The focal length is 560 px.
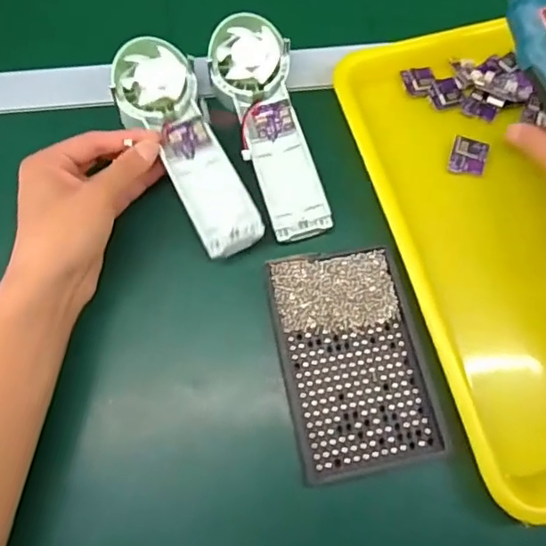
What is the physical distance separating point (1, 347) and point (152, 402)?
0.113 m

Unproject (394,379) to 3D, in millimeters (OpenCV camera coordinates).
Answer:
(77, 63, 383)

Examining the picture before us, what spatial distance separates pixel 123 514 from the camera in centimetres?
38.7

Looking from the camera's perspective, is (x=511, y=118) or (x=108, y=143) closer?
(x=108, y=143)

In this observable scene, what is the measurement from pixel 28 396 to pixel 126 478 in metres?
0.091

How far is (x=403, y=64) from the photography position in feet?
1.447

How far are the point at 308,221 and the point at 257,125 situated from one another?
0.084 metres

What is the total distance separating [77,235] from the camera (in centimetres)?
33.9

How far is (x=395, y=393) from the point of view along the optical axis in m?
0.382

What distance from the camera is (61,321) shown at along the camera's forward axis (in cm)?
35.1

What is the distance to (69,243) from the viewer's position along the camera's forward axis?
335mm

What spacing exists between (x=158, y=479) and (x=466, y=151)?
0.316 metres

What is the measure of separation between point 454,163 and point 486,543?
25.3 cm

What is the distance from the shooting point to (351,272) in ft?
1.285

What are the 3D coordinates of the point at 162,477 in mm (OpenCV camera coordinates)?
(-73, 127, 395)

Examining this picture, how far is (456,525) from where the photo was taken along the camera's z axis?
406mm

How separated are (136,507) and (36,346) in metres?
0.126

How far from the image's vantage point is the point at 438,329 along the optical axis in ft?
1.236

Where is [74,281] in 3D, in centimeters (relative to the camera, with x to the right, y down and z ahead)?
(-12.4, 0.2, 35.0)
